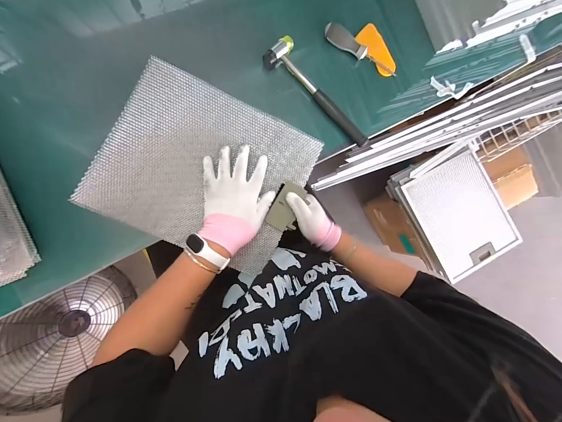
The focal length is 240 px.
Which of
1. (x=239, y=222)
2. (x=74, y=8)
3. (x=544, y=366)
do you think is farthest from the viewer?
(x=74, y=8)

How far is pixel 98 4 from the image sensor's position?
2.690 ft

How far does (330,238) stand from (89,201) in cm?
40.1

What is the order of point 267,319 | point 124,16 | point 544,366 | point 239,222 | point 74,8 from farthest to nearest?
point 124,16 > point 74,8 > point 239,222 > point 267,319 > point 544,366

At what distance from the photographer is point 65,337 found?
74.1cm

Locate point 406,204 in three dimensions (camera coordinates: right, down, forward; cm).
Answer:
(38.9, -2.1, 73.1)

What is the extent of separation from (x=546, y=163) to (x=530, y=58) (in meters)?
1.02

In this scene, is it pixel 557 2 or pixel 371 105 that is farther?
pixel 371 105

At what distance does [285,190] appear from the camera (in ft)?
1.40

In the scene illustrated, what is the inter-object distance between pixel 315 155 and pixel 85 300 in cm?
91.5

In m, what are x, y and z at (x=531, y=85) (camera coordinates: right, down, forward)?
(0.736, -0.370, 0.696)

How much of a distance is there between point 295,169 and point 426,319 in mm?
295

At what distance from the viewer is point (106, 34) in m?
0.86

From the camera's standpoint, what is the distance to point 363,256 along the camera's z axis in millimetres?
427

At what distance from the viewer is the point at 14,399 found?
0.59 m

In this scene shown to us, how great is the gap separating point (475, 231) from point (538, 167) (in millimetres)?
902

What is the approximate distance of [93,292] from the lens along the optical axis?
2.741 ft

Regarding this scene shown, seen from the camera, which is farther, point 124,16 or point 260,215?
point 124,16

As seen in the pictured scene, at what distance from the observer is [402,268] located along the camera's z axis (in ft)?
1.38

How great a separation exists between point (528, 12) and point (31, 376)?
1423 millimetres

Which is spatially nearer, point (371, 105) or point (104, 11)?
point (371, 105)

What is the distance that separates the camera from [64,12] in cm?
75.6

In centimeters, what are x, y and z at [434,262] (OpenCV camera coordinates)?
(48.4, 16.3, 74.6)
